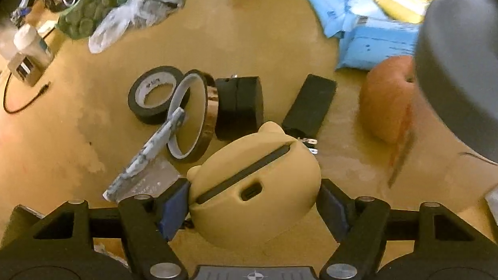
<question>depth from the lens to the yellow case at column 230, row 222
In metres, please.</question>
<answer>About 0.117 metres.</answer>
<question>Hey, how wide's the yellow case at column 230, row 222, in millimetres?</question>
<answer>I'd estimate 59 millimetres.</answer>
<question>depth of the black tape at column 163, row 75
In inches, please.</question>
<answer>Roughly 13.5 inches.</answer>
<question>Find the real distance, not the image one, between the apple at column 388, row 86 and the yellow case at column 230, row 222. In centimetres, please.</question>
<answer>About 17.3 centimetres.</answer>
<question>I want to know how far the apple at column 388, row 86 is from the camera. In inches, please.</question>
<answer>The camera is 8.8 inches from the apple at column 388, row 86.</answer>
